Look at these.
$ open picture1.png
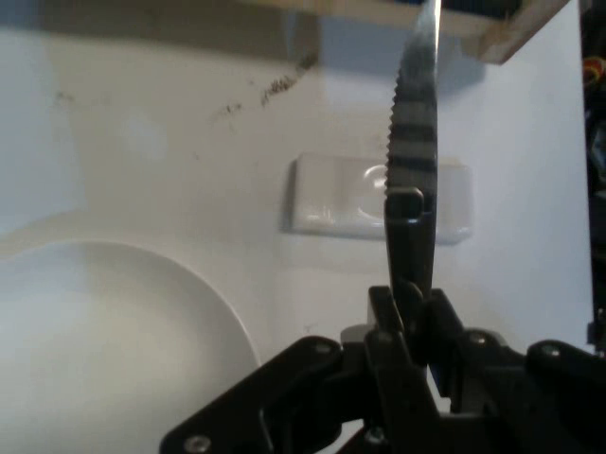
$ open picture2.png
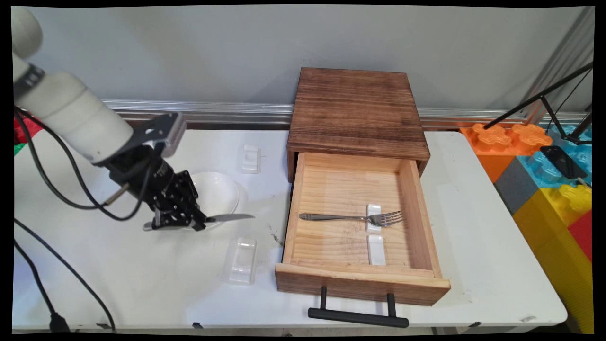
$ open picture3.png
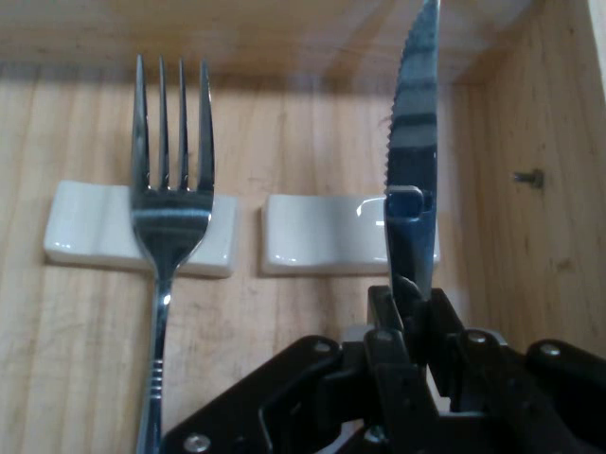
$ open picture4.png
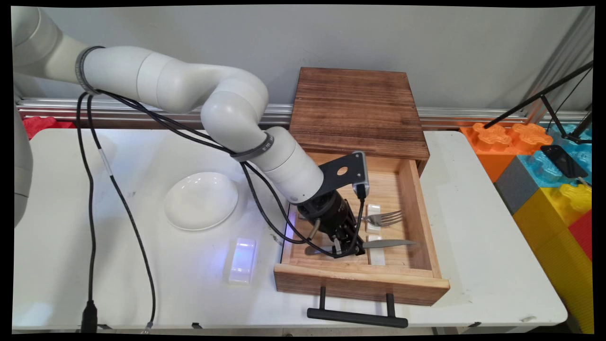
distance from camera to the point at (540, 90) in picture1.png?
369 millimetres
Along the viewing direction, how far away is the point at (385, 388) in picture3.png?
112 millimetres
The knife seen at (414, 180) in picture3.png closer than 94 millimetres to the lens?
no
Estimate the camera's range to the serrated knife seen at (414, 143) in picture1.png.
171 millimetres
